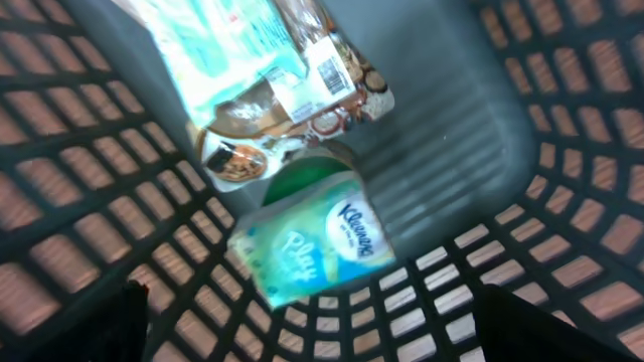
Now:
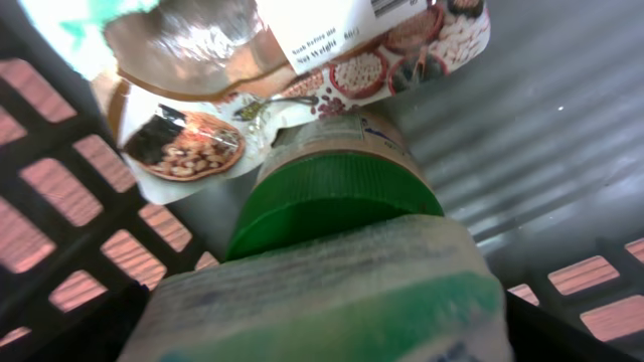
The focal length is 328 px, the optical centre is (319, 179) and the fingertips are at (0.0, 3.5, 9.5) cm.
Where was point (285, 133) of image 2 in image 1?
[288, 155]
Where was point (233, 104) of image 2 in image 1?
[262, 139]
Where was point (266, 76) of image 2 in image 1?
[278, 125]
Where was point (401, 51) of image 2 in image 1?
[347, 110]
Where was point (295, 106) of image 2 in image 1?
[293, 140]
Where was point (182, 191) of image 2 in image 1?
[234, 186]
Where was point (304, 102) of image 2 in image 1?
[298, 137]
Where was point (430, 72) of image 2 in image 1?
[363, 120]
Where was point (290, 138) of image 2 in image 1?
[291, 157]
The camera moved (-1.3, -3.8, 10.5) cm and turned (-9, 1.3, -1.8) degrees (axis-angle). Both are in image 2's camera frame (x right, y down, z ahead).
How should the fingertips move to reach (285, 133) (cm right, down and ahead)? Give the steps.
In image 1: (288, 155)
Lens distortion: small
Without the rotation = (288, 155) rotated by (9, -1.3, 1.8) degrees = (281, 101)
Parallax in y = 101 - 133 = -32 px
Pixels from centre = 101 - 179 = -78 px
Depth = (focal length · move down - pixels from centre · move ahead) / parallax = (328 · (-3.8) - (-78) · 10.5) / (-32) = (-1246.4 - (-819)) / (-32) = -427.4 / (-32) = 13.4 cm
Right of the camera = (x - centre x) · depth / focal length = (285 - 319) · 13.4 / 328 = -1.4 cm
Down from the camera = (y - centre y) · depth / focal length = (133 - 179) · 13.4 / 328 = -1.9 cm
From the fingertips = (right, down, depth) - fingertips = (-1.4, -1.9, 13.4) - (0.0, 3.5, 9.5) = (-1.4, -5.4, 3.9) cm
Would closing now pinch that exact spot? no
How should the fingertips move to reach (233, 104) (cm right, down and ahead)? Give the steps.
In image 1: (262, 139)
Lens distortion: small
Without the rotation = (262, 139) rotated by (9, -1.3, 1.8) degrees = (254, 83)
Parallax in x = 254 - 233 = 21 px
Pixels from centre = 254 - 319 = -65 px
Depth = (focal length · move right - pixels from centre · move ahead) / parallax = (328 · (-1.3) - (-65) · 10.5) / 21 = (-426.4 - (-682.5)) / 21 = 256.1 / 21 = 12.2 cm
Right of the camera = (x - centre x) · depth / focal length = (233 - 319) · 12.2 / 328 = -3.2 cm
Down from the camera = (y - centre y) · depth / focal length = (104 - 179) · 12.2 / 328 = -2.8 cm
From the fingertips = (right, down, depth) - fingertips = (-3.2, -2.8, 12.2) - (0.0, 3.5, 9.5) = (-3.2, -6.3, 2.7) cm
Would closing now pinch that exact spot? no
